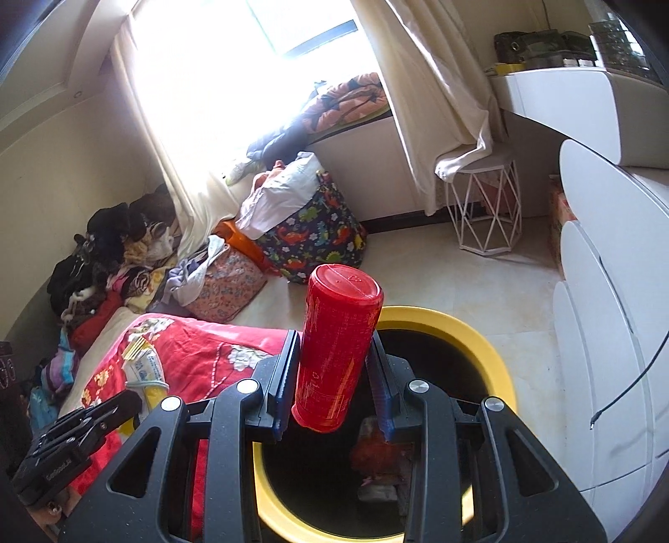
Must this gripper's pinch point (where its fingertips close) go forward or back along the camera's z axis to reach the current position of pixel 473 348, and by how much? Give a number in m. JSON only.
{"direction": "forward", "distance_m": 0.083}

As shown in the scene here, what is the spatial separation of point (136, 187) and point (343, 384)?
291.9 cm

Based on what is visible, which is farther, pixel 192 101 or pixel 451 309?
pixel 192 101

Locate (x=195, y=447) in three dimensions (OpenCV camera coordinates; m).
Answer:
(-0.045, 0.057, 0.060)

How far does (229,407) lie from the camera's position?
2.61 inches

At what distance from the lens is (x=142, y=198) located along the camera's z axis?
1649mm

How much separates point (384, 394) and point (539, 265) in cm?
111.8

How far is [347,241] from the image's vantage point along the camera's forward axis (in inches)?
50.71

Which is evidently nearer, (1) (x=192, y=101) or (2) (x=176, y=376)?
(2) (x=176, y=376)

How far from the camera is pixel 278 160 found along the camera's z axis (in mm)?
1339

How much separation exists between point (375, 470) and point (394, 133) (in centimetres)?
130.2

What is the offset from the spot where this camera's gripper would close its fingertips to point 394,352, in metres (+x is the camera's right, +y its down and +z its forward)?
(0.076, 0.061, 0.174)

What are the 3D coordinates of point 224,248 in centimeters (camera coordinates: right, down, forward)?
(-68.8, -16.6, 152.9)

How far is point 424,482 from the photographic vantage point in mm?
41

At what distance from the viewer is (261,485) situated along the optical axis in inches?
6.75

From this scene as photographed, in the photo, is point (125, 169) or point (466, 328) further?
point (125, 169)

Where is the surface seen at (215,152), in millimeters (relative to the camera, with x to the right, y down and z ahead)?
(-899, -929, 1653)

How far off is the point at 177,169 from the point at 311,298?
1906 mm

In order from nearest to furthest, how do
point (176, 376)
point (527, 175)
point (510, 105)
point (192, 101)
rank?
point (176, 376), point (510, 105), point (527, 175), point (192, 101)

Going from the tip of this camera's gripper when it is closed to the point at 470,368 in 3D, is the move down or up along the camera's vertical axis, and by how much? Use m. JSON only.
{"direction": "down", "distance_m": 0.058}

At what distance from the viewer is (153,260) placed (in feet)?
5.067

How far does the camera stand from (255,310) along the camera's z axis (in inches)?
58.25

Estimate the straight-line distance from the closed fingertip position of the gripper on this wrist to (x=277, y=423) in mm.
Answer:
65

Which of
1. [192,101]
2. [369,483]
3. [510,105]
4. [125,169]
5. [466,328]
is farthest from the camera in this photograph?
[125,169]

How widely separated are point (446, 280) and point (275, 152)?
3.742 feet

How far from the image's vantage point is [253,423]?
65 millimetres

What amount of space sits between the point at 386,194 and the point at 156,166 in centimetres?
190.8
